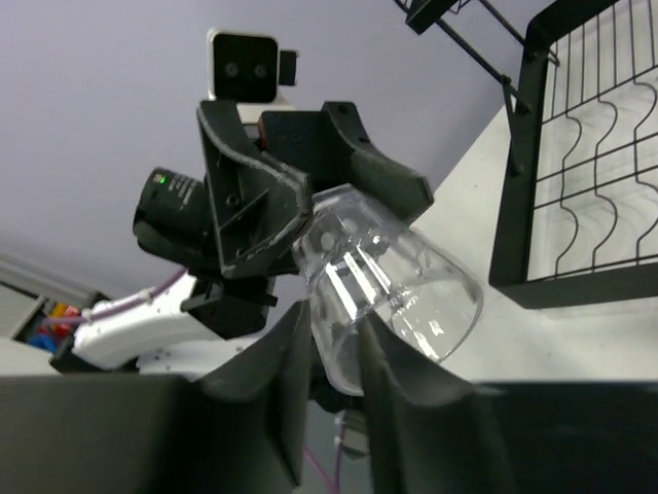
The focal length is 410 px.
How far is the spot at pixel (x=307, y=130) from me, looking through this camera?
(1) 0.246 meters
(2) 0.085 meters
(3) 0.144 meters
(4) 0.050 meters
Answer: (1) 0.246 meters
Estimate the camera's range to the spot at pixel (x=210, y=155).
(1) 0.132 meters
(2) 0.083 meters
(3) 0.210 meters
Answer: (3) 0.210 meters
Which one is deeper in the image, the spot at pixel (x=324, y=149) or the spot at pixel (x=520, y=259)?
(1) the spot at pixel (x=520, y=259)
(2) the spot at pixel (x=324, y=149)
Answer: (1) the spot at pixel (x=520, y=259)
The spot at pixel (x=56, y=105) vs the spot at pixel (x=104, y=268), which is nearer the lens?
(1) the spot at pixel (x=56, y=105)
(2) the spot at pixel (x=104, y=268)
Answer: (1) the spot at pixel (x=56, y=105)
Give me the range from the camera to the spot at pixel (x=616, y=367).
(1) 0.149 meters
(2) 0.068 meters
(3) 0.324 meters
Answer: (3) 0.324 meters
